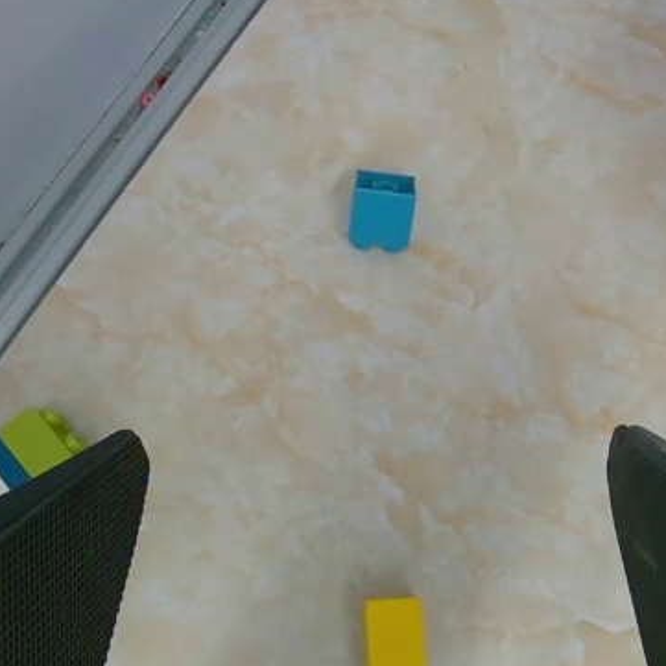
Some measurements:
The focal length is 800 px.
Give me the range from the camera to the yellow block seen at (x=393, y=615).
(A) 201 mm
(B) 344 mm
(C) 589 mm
B

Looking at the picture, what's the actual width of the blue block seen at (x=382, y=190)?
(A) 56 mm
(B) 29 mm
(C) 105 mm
B

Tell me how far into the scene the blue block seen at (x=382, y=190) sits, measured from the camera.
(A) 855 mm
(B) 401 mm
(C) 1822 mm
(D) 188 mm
B

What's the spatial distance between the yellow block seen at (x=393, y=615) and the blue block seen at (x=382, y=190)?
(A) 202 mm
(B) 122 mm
A

